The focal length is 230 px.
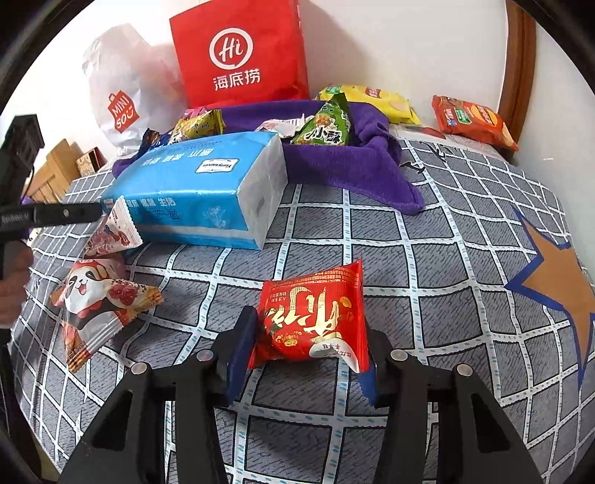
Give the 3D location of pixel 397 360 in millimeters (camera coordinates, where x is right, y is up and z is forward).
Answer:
(33, -38, 70)

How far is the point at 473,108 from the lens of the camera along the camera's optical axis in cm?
29.9

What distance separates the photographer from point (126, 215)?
0.415 feet

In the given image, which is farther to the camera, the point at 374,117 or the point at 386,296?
the point at 374,117

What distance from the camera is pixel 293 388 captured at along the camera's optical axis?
92 mm

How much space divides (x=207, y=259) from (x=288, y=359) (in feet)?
0.31

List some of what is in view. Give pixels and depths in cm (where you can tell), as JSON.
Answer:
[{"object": "panda-printed snack packet", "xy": [97, 302]}, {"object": "puffy red snack packet", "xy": [312, 317], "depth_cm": 9.0}, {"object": "grey checked bedsheet", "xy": [320, 231], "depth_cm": 16.7}, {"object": "orange crisp bag", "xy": [472, 119], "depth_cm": 29.1}, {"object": "rectangular blue tissue pack", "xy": [193, 194], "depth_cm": 12.1}]

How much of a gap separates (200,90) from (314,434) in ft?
1.66

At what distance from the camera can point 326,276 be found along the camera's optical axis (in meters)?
0.10

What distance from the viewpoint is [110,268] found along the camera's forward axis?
0.399 ft

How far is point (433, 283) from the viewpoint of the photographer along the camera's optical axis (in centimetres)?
12.8

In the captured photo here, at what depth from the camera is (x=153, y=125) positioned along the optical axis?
1.144 ft

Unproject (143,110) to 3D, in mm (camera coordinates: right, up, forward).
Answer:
(-324, 289, 312)

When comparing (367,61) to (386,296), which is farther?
(367,61)

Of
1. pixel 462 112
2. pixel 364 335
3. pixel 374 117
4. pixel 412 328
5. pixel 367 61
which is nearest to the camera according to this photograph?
pixel 364 335

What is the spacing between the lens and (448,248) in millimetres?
140

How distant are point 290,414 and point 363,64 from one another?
1.745ft

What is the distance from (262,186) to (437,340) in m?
0.14
